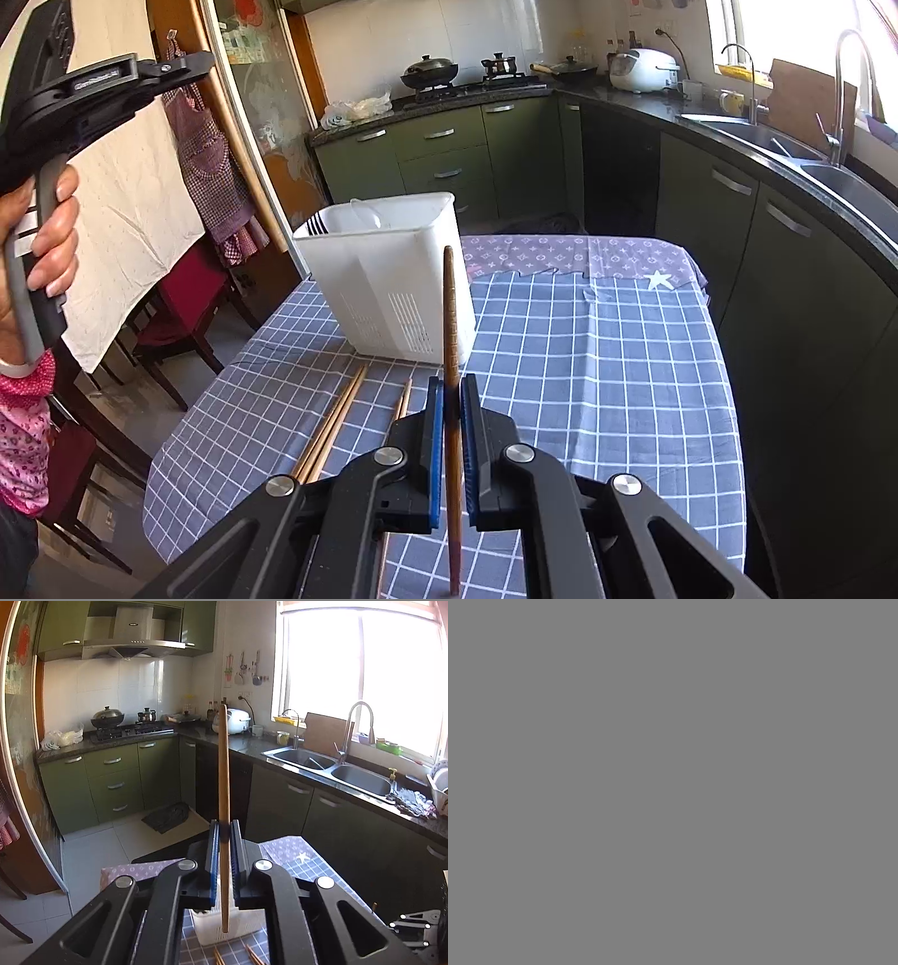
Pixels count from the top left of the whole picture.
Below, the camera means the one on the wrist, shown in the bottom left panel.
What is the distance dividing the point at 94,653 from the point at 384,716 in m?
2.375

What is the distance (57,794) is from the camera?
3.851 ft

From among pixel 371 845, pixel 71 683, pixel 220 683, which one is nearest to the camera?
pixel 371 845

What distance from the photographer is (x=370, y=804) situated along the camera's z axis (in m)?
0.668

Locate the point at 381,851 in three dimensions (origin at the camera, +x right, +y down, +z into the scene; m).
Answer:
(0.699, 0.309, 0.648)

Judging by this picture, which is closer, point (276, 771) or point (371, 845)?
point (371, 845)

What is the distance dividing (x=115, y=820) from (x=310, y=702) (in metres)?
1.998

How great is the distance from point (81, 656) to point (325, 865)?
2.282 metres

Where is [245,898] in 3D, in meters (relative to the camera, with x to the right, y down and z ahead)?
(0.008, 0.043, 0.066)

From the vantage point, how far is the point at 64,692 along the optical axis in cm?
129.5

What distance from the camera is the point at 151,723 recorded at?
6.007 feet

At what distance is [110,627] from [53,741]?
48.73 inches

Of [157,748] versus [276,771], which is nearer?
[276,771]

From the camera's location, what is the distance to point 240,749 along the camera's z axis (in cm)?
126.6

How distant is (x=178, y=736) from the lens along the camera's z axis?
1.741m

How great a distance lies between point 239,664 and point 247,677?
0.171 metres

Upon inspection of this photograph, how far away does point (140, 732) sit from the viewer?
1619 mm

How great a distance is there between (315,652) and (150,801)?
1.977 meters

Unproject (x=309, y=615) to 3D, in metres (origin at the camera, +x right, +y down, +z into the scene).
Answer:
(0.722, -1.384, 1.104)

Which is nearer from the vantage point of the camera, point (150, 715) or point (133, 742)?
point (133, 742)

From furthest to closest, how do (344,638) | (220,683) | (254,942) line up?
(220,683), (344,638), (254,942)

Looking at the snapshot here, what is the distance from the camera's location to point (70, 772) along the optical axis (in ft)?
3.969

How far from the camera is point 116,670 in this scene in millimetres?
1569
